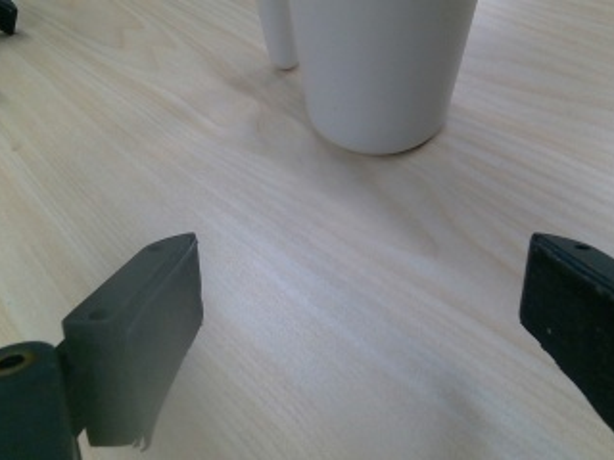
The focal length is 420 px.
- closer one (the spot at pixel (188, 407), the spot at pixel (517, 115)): The spot at pixel (188, 407)
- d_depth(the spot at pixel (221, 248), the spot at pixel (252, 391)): 3 cm
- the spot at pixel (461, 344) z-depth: 15 cm
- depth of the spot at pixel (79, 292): 17 cm
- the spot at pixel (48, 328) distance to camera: 17 cm
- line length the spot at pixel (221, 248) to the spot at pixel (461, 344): 10 cm
